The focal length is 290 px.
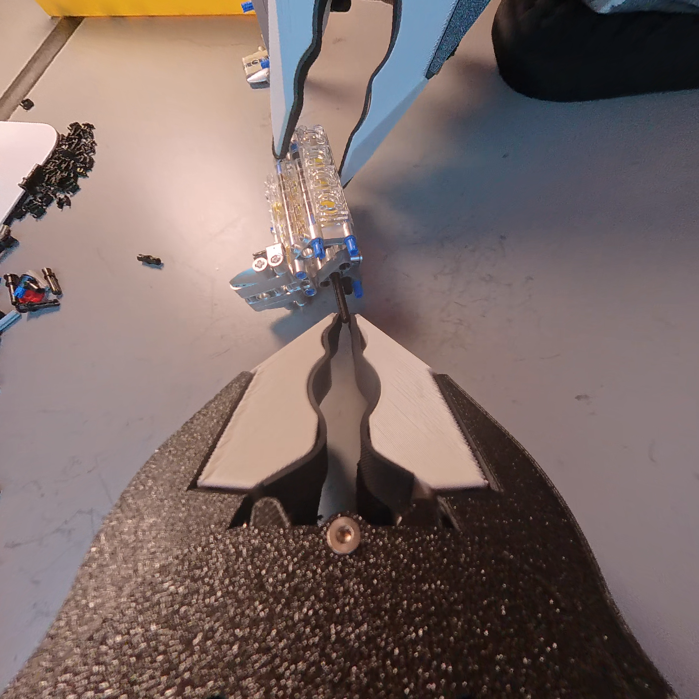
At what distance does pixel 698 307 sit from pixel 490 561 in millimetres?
193

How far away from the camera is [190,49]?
27.9cm

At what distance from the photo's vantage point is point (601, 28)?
19.2 cm

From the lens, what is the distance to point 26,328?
0.652 ft

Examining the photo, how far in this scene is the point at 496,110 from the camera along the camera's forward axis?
0.209 m

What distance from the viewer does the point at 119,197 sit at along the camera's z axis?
22.8cm

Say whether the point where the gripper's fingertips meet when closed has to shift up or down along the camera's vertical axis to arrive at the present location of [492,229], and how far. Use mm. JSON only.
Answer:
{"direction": "up", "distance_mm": 59}

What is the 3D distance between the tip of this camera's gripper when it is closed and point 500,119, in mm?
188

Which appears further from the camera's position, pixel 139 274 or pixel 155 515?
pixel 139 274

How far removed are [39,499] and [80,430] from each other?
0.126 feet

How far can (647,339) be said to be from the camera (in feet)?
0.487

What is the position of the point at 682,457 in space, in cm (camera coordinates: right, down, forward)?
(14.9, 4.8, 13.1)

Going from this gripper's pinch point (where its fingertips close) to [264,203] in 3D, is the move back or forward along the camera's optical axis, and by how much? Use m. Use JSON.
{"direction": "forward", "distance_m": 0.056}

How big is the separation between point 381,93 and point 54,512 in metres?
0.273

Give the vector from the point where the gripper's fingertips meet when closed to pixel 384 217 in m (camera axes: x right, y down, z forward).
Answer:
(0.023, -0.072, 0.040)

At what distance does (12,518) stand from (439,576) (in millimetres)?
234

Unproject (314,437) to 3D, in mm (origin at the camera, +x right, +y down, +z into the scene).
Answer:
(-9, 22, 75)

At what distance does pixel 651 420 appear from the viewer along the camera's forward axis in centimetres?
13.7

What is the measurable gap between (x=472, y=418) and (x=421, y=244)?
132 millimetres

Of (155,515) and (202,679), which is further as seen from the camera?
(155,515)

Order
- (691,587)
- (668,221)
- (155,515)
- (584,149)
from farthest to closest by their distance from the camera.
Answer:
1. (584,149)
2. (668,221)
3. (691,587)
4. (155,515)

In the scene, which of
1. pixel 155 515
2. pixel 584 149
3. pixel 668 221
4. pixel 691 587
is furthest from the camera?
pixel 584 149

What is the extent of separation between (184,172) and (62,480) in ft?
0.730

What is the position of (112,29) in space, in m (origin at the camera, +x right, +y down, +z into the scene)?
(-0.248, -0.335, 0.307)

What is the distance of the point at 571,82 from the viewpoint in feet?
0.635

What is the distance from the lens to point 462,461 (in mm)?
69

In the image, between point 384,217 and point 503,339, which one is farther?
point 384,217
